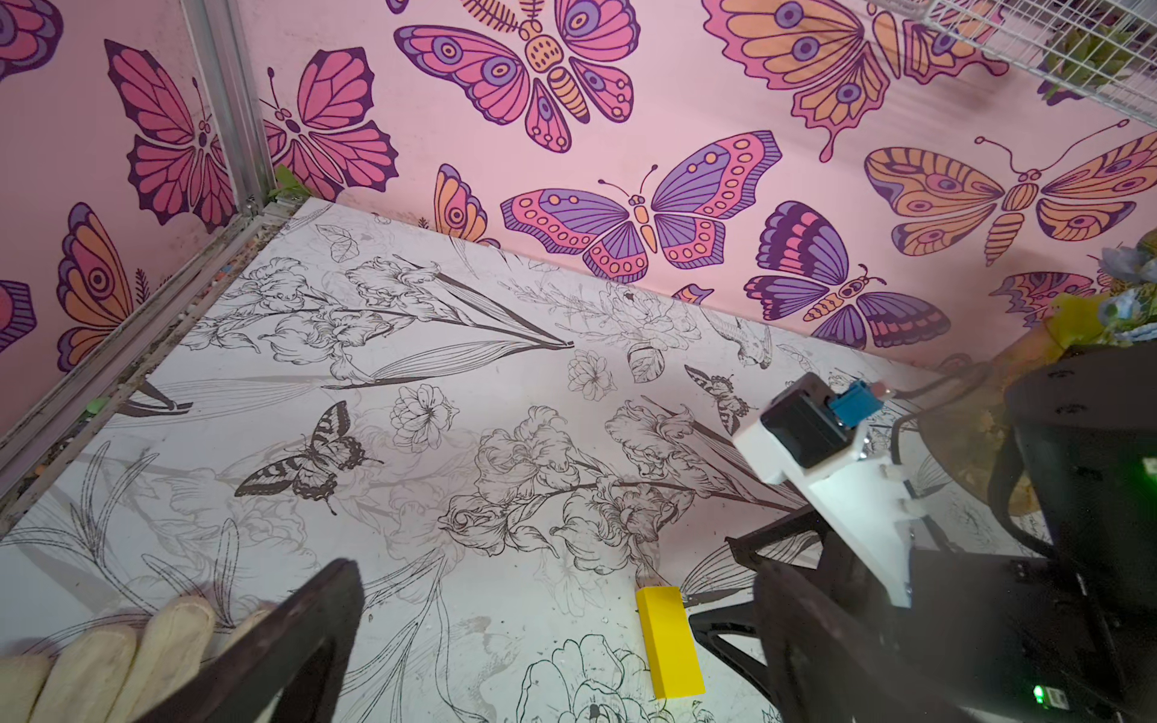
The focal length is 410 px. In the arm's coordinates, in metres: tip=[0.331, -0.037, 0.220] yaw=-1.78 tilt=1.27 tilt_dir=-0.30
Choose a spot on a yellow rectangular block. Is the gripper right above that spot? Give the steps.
Yellow rectangular block: pixel (677, 679)
Where the gripper would land: (459, 707)
Error right in the image ≈ 0.138 m
Error up in the image ≈ 0.015 m
Image right, in the arm's axes = (cos(yaw), sin(yaw)) = (cos(-1.78), sin(-1.78)) = (-0.208, -0.978)
Image up, in the arm's axes = (-sin(yaw), cos(yaw)) = (0.978, -0.208)
Move = error right × image right + error up × image up = 0.138 × (-0.208, -0.978) + 0.015 × (0.978, -0.208) = (-0.014, -0.138) m
Target = tip + move = (0.331, -0.037) + (-0.014, -0.138) = (0.317, -0.175) m
Distance to move = √((-0.014)² + (-0.138)²) = 0.139 m
Lined up (within 0.02 m)? 0.139 ≥ 0.02, so no
